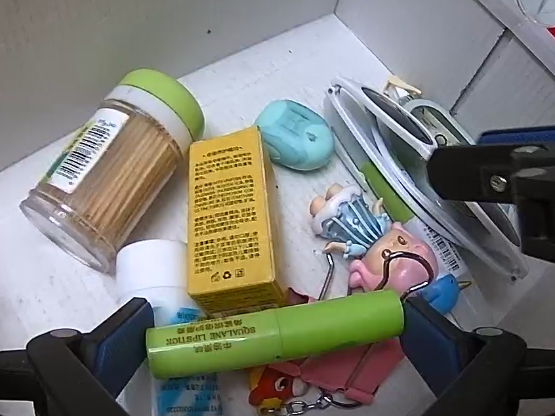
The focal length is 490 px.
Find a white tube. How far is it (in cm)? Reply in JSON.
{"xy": [158, 270], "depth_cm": 17.4}
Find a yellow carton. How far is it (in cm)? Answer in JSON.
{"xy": [227, 218], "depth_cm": 18.1}
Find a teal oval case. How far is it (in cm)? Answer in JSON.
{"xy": [297, 136], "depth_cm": 22.5}
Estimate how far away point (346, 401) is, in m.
0.19
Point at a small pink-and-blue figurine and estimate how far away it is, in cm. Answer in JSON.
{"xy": [365, 237], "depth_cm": 20.8}
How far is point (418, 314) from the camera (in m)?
0.13
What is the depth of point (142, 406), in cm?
15.1
